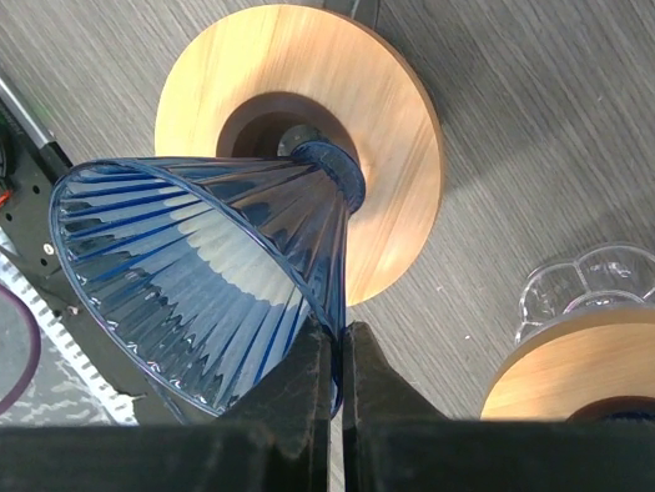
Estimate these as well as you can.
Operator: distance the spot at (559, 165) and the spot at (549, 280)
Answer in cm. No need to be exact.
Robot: 6 centimetres
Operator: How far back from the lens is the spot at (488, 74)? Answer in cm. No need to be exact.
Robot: I'd say 26 centimetres.
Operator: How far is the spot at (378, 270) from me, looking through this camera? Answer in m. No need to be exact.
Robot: About 0.21 metres from the camera.
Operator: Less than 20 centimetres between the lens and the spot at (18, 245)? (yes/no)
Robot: no
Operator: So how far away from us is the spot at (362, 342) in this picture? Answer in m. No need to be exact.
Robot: Approximately 0.12 metres.
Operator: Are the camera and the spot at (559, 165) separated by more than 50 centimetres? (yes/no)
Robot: no
